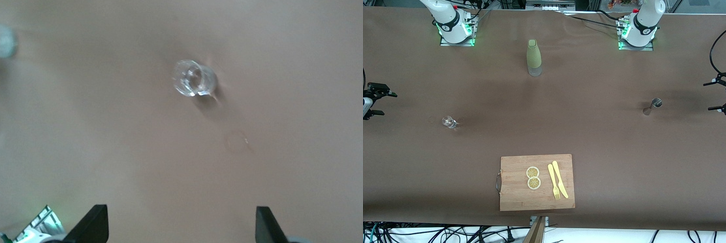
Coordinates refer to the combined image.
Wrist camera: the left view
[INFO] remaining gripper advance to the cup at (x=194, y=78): 259 millimetres
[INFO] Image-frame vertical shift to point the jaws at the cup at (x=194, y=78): up
